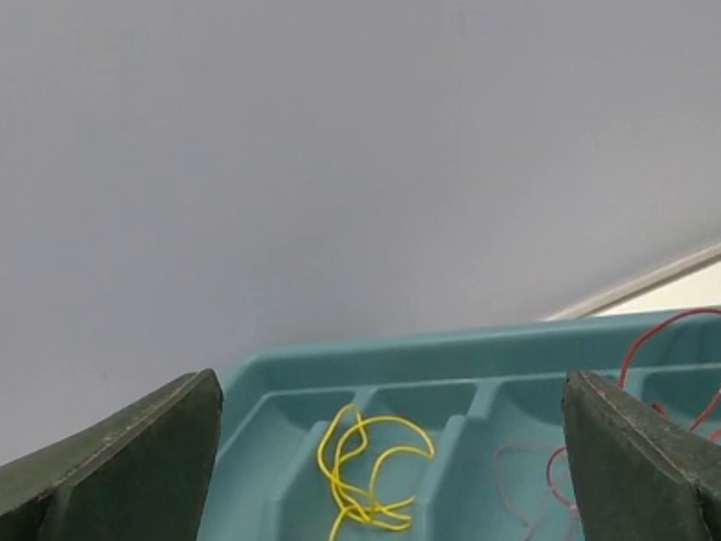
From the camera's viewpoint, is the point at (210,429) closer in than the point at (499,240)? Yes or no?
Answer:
yes
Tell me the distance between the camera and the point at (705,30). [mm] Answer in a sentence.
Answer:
The distance from the camera to the point at (705,30) is 718 millimetres.
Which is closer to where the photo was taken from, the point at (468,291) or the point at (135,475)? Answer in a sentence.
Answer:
From the camera's viewpoint, the closer of the point at (468,291) and the point at (135,475) is the point at (135,475).
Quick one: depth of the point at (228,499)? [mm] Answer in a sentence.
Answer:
Along the camera's viewing axis, the point at (228,499) is 618 millimetres out.
